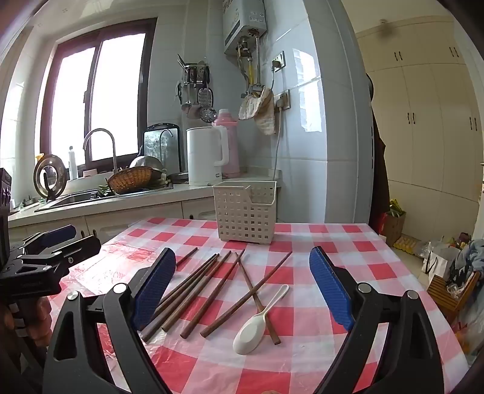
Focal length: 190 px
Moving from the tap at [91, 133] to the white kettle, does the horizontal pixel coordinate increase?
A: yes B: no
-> A
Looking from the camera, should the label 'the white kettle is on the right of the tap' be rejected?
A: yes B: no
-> B
